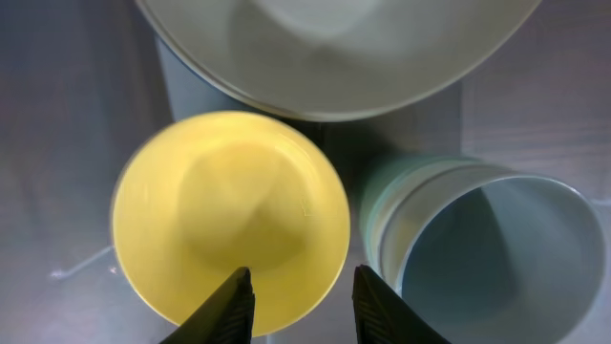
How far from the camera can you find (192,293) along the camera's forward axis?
19.2 centimetres

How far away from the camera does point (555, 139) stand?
0.776 feet

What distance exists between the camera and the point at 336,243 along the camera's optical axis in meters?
0.178

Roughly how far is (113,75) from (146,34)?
35 mm

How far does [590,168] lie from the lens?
24.3 cm

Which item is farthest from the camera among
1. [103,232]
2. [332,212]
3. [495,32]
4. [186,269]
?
[103,232]

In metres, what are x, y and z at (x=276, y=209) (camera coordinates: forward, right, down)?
(0.218, -0.021, 0.026)

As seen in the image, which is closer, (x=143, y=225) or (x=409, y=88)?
(x=409, y=88)

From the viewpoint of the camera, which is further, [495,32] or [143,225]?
[143,225]

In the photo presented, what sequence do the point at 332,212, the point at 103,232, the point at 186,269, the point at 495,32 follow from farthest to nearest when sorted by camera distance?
the point at 103,232, the point at 186,269, the point at 332,212, the point at 495,32

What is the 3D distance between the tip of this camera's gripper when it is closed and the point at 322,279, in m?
0.090

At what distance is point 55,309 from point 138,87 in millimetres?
185

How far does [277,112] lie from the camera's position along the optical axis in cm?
16.0

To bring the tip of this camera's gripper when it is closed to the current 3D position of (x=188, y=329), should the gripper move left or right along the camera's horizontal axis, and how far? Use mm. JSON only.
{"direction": "left", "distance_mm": 22}

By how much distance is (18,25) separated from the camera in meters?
0.197

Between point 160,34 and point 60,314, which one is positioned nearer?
point 160,34

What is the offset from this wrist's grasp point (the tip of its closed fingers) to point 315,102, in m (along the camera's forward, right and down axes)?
(0.069, 0.006, -0.071)

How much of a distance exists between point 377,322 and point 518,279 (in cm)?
11.7

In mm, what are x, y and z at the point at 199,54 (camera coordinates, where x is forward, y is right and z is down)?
(160, -56, -61)

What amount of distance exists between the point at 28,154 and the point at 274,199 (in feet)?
0.572

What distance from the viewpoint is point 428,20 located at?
0.181 metres

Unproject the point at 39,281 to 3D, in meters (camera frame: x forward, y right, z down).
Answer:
(0.233, -0.203, 0.082)

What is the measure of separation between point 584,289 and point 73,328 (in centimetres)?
32.8

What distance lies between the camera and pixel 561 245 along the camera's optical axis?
13.2cm

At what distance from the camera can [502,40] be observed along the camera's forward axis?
5.59 inches

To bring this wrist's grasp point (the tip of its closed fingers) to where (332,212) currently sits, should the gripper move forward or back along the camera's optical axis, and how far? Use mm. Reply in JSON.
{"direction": "forward", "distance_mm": 86}

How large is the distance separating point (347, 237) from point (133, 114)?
0.548 ft
